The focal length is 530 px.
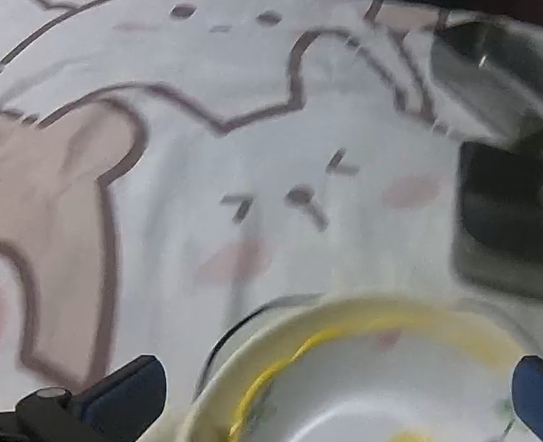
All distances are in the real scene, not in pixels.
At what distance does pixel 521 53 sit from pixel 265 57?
251mm

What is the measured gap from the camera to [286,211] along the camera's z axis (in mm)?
355

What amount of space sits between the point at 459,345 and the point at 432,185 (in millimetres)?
175

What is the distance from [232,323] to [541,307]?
20.5cm

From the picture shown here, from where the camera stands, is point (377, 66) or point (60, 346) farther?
point (377, 66)

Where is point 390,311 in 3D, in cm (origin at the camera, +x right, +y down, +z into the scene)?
(5.5, 4.2, 23.9)

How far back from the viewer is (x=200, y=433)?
20.0 cm

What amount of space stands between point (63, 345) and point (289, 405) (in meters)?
0.139

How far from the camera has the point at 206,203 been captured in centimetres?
35.3

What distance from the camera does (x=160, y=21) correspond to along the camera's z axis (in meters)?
0.491

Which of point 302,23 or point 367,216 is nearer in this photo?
point 367,216

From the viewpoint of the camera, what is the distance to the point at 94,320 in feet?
0.962

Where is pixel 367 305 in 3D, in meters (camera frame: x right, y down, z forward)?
(0.044, 0.039, 0.240)

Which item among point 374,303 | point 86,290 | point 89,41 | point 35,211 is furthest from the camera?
point 89,41

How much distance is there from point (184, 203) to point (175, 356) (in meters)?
0.110

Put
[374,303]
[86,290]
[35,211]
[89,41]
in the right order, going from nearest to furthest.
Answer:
[374,303] → [86,290] → [35,211] → [89,41]

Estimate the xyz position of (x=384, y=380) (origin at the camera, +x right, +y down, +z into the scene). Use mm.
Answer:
(53, 77, 241)

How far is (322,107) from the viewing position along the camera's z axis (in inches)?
16.69

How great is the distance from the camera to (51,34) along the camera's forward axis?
47.2 centimetres

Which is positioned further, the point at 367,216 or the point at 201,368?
the point at 367,216

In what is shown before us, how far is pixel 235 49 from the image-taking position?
1.530 ft

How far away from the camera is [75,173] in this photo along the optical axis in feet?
1.184

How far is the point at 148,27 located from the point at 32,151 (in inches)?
7.21
